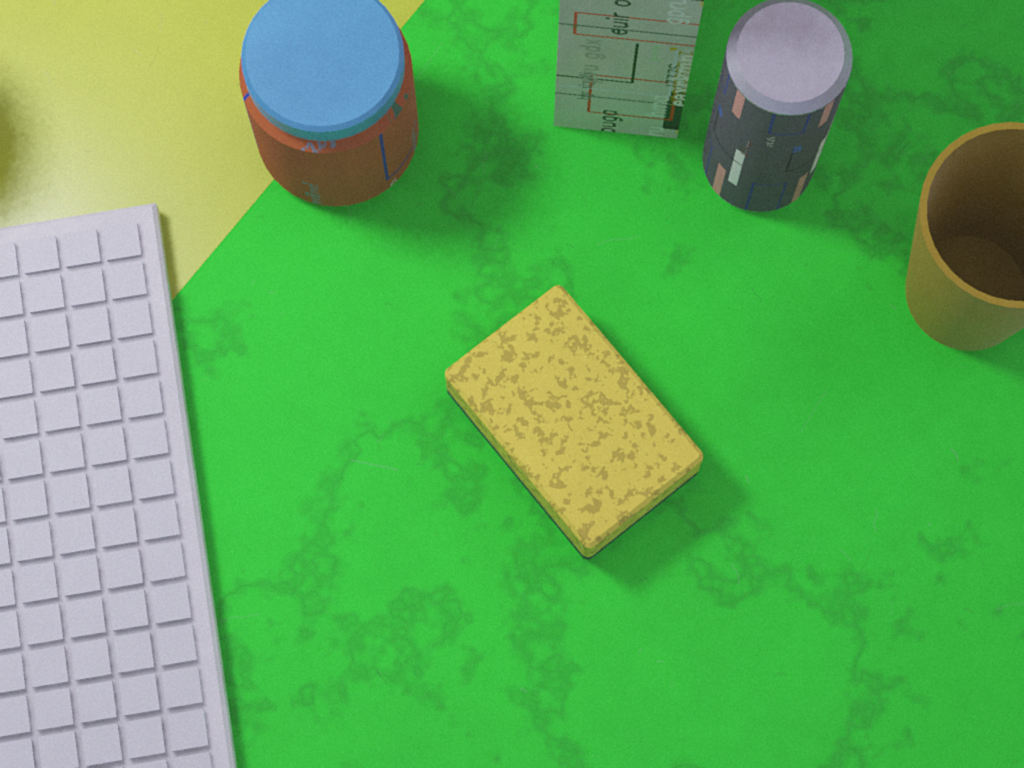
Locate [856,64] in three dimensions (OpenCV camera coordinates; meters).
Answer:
(0.165, -0.153, 1.115)

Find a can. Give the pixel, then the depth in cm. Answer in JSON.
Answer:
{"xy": [775, 103], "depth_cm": 96.8}

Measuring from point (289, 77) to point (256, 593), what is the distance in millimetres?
232

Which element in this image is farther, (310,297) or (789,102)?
(310,297)

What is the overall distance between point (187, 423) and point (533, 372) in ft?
0.526

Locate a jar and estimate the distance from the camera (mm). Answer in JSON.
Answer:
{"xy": [330, 97], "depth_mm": 1006}

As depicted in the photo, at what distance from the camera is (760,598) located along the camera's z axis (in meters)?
1.050

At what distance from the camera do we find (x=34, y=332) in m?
1.063

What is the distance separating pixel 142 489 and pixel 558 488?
7.37 inches

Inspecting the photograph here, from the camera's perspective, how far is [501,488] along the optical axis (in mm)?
1062

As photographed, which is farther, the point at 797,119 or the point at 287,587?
the point at 287,587

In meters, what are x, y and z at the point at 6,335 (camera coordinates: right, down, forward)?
(-0.231, -0.022, 1.062)

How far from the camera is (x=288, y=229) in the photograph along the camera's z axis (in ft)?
3.588

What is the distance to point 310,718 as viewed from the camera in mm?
1036

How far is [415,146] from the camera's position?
109.5 cm

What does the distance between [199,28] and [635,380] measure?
0.910ft

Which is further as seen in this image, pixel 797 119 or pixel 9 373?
pixel 9 373

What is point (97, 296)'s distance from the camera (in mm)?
1067

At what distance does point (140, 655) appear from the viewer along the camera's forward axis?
3.365ft
